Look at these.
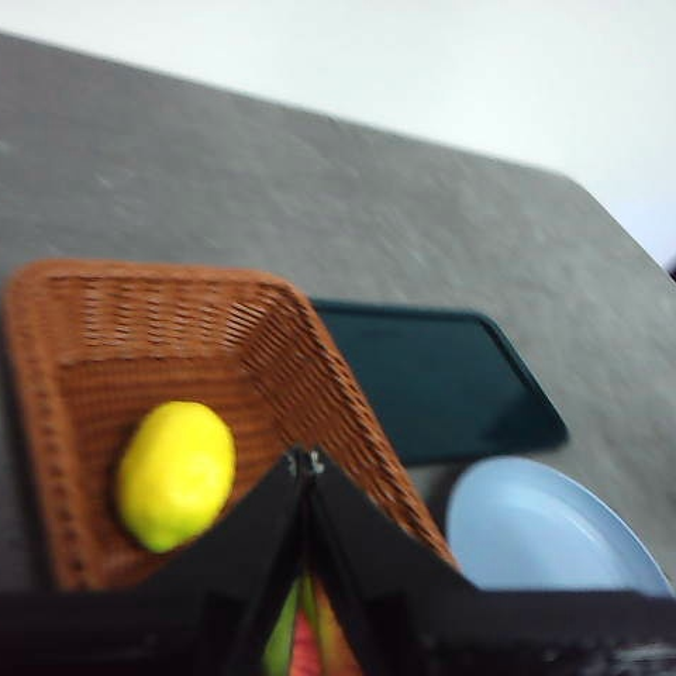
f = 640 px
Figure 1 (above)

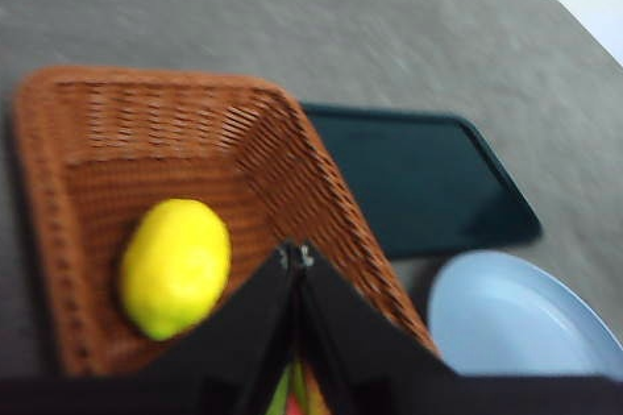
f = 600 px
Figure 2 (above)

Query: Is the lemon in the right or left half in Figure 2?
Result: left
